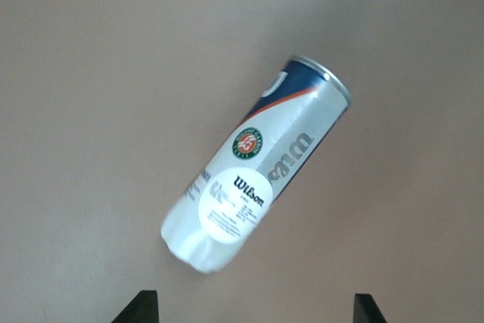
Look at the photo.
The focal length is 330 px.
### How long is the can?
8 inches

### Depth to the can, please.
12 inches

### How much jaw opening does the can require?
3 inches

